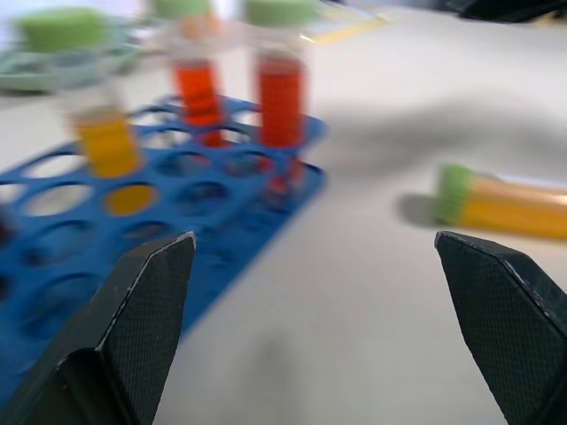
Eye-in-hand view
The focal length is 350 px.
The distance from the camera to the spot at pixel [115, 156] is 178 mm.
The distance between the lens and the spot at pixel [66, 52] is 141 mm.
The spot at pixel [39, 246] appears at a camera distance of 147 mm.
